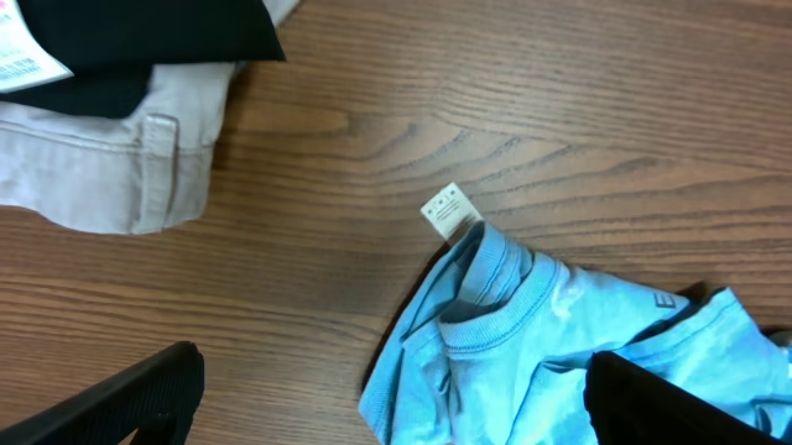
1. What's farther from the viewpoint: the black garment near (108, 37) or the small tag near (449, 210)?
the small tag
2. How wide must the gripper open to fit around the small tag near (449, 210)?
roughly 2.6 cm
